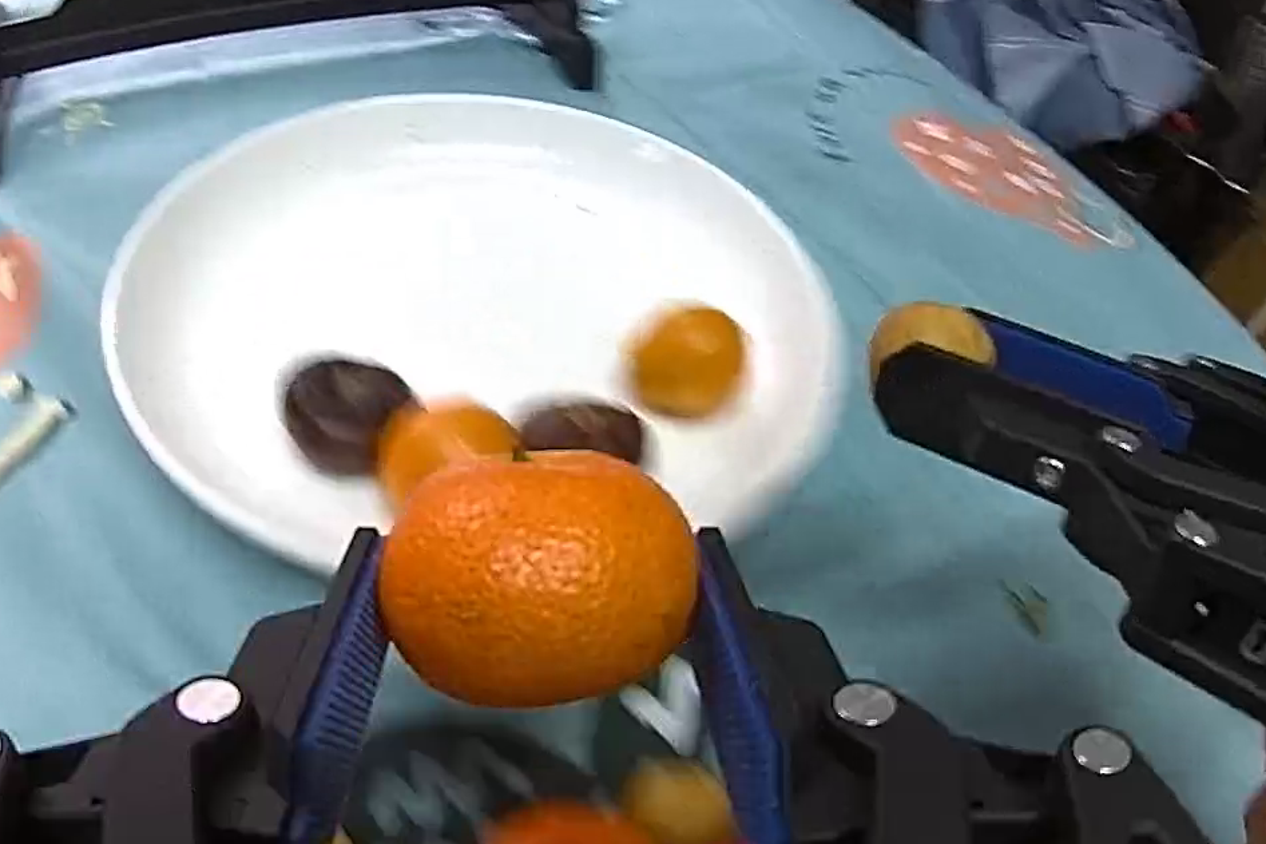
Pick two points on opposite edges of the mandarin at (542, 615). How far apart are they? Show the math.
Real span ≈ 3.4 cm
Edges: (522, 456), (554, 703)
Span in the image = √((554 - 522)² + (703 - 456)²) = 249 px
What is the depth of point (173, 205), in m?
0.293
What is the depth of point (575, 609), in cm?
10.1
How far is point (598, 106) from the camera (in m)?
0.452
